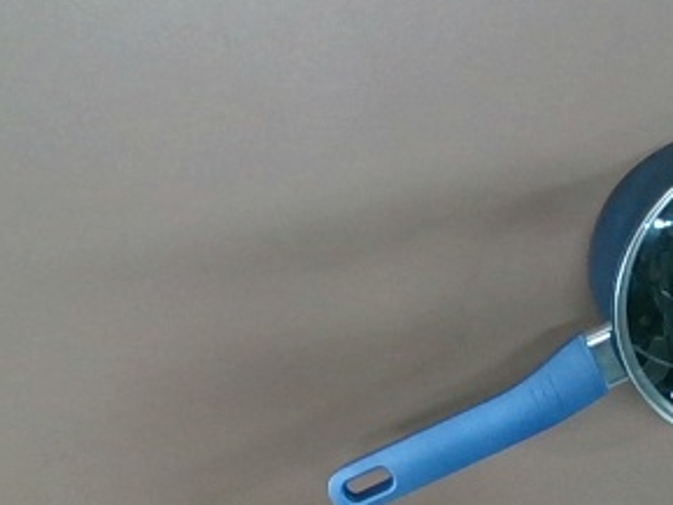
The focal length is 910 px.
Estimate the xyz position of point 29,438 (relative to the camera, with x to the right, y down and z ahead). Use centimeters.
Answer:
(-19.8, 12.1, 58.7)

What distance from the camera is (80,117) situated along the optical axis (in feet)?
1.759

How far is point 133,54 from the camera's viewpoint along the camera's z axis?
527mm

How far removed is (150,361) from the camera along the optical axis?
57.1 centimetres

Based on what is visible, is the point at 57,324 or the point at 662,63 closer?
the point at 662,63

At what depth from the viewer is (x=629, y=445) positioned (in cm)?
57.4

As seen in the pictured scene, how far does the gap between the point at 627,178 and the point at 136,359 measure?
320 millimetres

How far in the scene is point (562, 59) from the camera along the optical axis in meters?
0.518

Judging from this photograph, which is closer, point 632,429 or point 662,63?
point 662,63

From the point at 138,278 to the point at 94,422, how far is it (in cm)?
10.2

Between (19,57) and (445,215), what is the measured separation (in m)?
0.264

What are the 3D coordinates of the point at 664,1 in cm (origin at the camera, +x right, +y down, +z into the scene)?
(18.7, -14.3, 50.9)

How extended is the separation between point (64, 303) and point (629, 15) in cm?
37.9

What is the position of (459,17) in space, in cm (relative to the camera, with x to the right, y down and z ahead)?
(7.1, -13.4, 51.5)

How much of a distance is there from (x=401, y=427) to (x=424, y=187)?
156 millimetres

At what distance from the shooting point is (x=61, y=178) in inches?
21.45

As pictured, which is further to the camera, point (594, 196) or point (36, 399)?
point (36, 399)

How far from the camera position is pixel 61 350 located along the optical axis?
571mm

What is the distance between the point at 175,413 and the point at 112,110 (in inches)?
7.60

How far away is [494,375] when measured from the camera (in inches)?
22.26

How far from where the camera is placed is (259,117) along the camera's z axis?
1.748 feet
